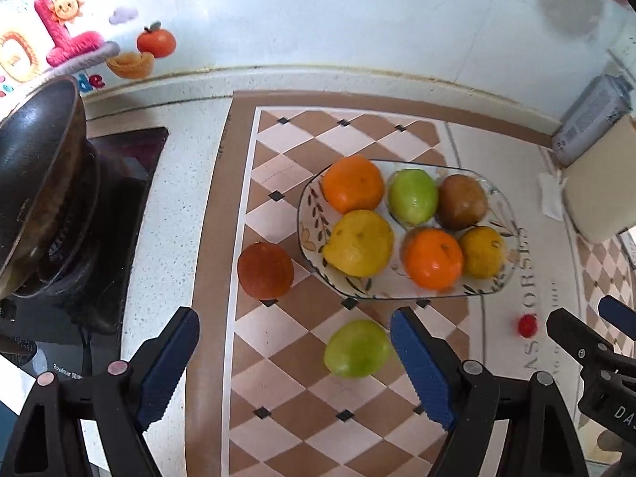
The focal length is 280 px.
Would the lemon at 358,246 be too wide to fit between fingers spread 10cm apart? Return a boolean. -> false
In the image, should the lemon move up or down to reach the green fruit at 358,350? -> down
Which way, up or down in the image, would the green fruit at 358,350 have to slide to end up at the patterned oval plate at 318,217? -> up
